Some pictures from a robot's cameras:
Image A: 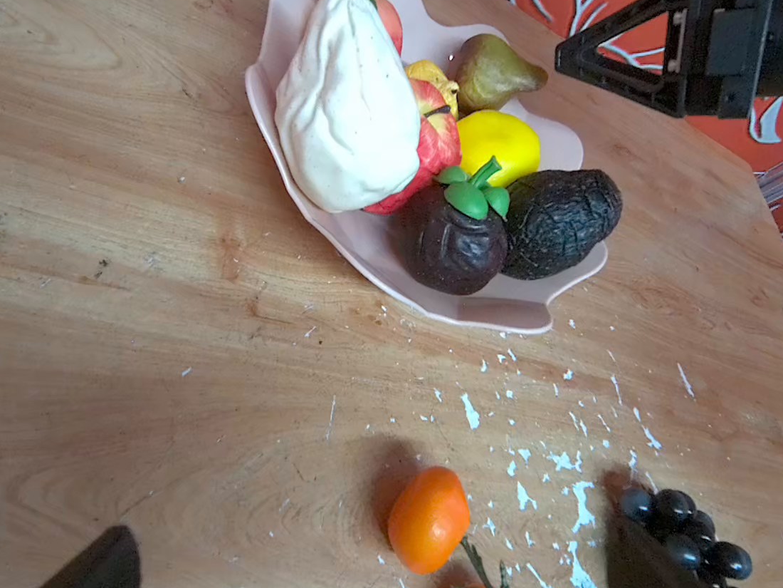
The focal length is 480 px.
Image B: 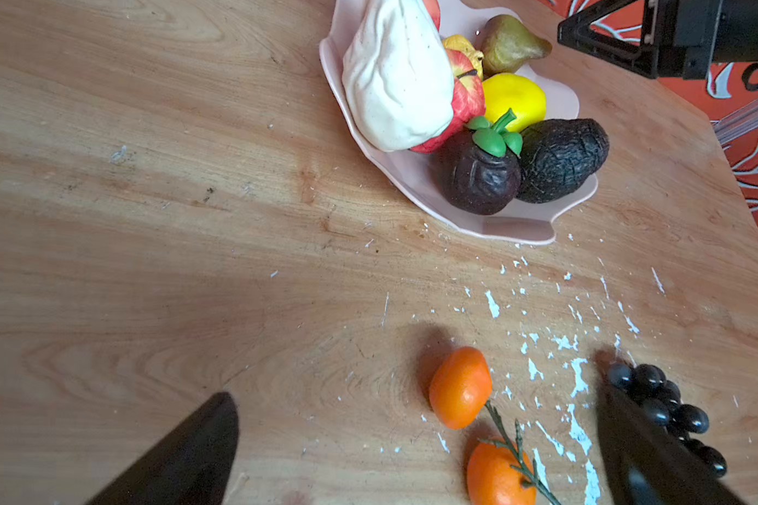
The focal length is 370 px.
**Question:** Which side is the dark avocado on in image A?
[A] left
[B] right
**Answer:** [B] right

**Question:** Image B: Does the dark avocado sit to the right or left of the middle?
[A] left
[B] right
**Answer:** [B] right

